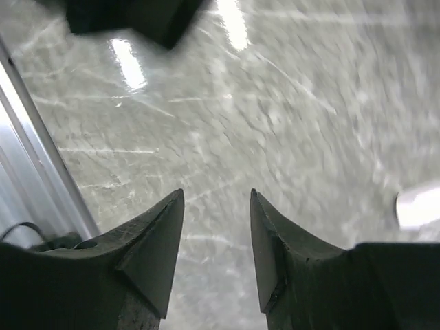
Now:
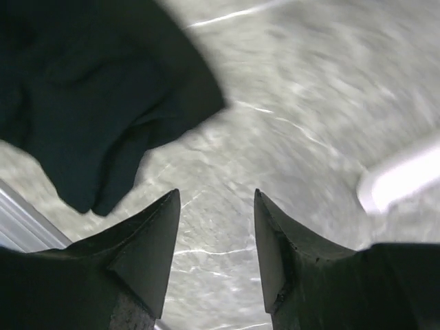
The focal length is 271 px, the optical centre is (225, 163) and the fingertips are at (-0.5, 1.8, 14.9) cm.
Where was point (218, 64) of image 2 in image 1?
[303, 54]
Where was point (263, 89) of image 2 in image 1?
[334, 88]
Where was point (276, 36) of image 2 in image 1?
[358, 47]
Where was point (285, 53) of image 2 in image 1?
[362, 64]
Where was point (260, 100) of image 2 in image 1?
[328, 97]
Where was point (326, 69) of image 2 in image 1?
[392, 87]
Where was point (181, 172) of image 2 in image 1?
[233, 148]
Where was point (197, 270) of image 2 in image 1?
[210, 262]
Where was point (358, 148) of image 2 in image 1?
[400, 167]
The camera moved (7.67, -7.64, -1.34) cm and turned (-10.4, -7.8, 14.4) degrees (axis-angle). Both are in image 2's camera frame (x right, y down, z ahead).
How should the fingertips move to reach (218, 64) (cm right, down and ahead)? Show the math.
Match in image 1: (303, 54)
Lens distortion: small
With the camera's turn undone = (303, 54) rotated by (10.4, 7.8, -14.4) degrees = (314, -39)
Parallax in y = -39 - 64 = -103 px
Pixels from centre = -39 - 163 = -202 px
Depth = (focal length * move down - pixels from centre * move ahead) / parallax = (271 * (-7.64) - (-202) * (-1.34)) / (-103) = (-2070.44 - 270.68) / (-103) = -2341.12 / (-103) = 22.7 cm
Right of the camera = (x - centre x) * depth / focal length = (218 - 225) * 22.7 / 271 = -0.6 cm
Down from the camera = (y - centre y) * depth / focal length = (64 - 163) * 22.7 / 271 = -8.3 cm
Offset = (right, down, depth) - fingertips = (-0.6, -8.3, 22.7) - (-0.5, 1.8, 14.9) = (-0.1, -10.1, 7.8) cm
If I closed now, would that point be between the fingertips? no
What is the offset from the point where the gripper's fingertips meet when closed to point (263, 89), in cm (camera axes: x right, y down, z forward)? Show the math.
Match in image 1: (334, 88)
Lens distortion: small
With the camera's turn undone = (334, 88) rotated by (10.4, 7.8, -14.4) degrees = (358, -10)
Parallax in y = -10 - 89 = -99 px
Pixels from centre = -10 - 163 = -173 px
Depth = (focal length * move down - pixels from centre * move ahead) / parallax = (271 * (-7.64) - (-173) * (-1.34)) / (-99) = (-2070.44 - 231.82) / (-99) = -2302.26 / (-99) = 23.3 cm
Right of the camera = (x - centre x) * depth / focal length = (263 - 225) * 23.3 / 271 = 3.3 cm
Down from the camera = (y - centre y) * depth / focal length = (89 - 163) * 23.3 / 271 = -6.4 cm
Offset = (right, down, depth) - fingertips = (3.3, -6.4, 23.3) - (-0.5, 1.8, 14.9) = (3.8, -8.2, 8.4) cm
If I closed now, would that point be between the fingertips? no
